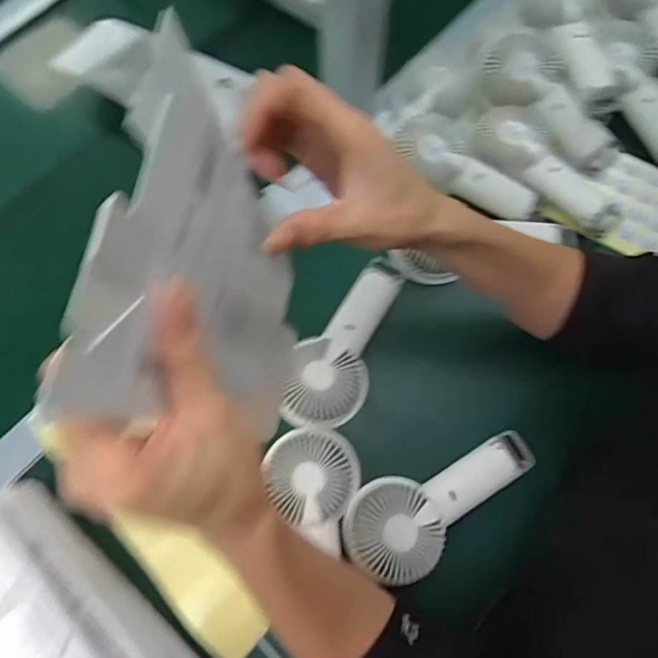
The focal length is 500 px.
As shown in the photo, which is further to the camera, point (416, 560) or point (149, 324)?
point (416, 560)

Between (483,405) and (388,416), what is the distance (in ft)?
0.34

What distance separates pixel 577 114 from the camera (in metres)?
0.52

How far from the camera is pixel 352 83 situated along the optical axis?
54.1cm

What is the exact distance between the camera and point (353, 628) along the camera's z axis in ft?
1.04

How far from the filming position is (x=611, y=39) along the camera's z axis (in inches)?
20.48

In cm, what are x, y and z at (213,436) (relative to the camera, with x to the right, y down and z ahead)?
(-5.0, 4.6, 21.4)

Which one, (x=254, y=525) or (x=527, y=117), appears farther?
(x=527, y=117)

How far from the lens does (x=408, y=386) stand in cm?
54.8

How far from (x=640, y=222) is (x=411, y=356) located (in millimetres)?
279

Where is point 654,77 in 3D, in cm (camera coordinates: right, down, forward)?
(34.3, -26.4, 52.3)

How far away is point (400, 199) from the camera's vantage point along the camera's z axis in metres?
0.30

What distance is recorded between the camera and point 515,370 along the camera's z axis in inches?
20.80

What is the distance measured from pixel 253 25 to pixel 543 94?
0.37 m

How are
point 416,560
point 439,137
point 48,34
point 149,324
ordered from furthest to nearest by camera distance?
point 48,34
point 439,137
point 416,560
point 149,324

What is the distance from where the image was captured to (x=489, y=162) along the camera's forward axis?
51.9 cm

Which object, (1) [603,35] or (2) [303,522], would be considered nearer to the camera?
(2) [303,522]

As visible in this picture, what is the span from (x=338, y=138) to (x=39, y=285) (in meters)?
0.50

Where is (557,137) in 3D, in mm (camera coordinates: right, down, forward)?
(242, -202, 526)

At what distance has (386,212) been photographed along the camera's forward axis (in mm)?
286

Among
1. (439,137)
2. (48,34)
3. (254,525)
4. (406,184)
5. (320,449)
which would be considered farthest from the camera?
(48,34)

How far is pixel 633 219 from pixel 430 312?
0.23 m

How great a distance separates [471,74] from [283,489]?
46.1 centimetres
